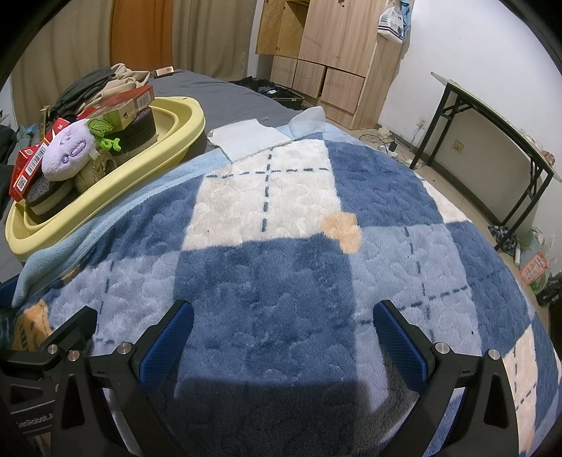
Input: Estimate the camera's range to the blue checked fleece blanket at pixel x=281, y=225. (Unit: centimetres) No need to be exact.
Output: Approximately 14 cm.
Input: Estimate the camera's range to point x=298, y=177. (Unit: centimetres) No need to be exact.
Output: Approximately 17 cm.
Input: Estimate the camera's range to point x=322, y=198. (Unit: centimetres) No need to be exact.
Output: Approximately 16 cm.
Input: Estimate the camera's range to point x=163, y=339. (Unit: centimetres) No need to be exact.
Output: Approximately 7 cm.
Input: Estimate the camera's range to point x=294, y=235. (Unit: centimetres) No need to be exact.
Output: Approximately 14 cm.
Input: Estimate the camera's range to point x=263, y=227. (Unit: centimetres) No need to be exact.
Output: Approximately 14 cm.
